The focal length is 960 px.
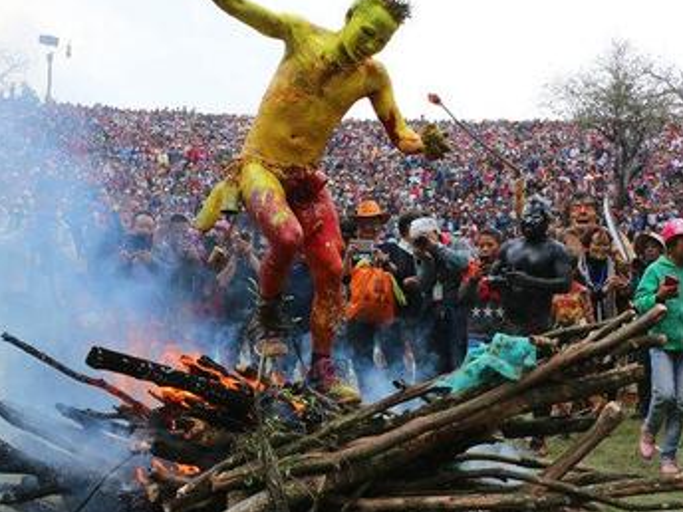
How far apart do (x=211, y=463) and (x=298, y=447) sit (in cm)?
51

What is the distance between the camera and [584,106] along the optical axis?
33.8 m

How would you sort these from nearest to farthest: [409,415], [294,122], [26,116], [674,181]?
[409,415], [294,122], [26,116], [674,181]

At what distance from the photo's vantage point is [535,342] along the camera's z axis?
4156mm

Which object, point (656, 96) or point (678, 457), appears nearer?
point (678, 457)

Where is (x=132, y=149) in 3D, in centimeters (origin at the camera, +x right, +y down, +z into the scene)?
(-648, -329, 2942)

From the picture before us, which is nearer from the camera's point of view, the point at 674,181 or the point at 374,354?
the point at 374,354

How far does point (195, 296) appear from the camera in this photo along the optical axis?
897 cm

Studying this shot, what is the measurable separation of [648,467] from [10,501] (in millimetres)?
4477

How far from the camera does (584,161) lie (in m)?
32.2

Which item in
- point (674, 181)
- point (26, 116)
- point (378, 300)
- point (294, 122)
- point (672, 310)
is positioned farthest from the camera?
point (674, 181)

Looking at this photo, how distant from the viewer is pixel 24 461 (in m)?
4.54

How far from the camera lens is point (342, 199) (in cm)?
2729

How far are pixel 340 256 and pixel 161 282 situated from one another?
3.78 meters

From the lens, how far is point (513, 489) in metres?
4.21

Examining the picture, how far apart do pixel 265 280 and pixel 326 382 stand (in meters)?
0.66

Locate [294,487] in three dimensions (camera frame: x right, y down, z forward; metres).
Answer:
(-0.19, 0.93, 3.88)

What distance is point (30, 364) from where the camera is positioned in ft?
26.5

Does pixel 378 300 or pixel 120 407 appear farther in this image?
pixel 378 300

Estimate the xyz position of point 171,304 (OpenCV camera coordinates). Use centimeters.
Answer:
(-157, 45, 882)

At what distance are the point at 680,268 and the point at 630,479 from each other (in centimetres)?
267

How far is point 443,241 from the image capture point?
31.7 feet

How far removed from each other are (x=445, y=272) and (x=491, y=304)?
0.81 meters
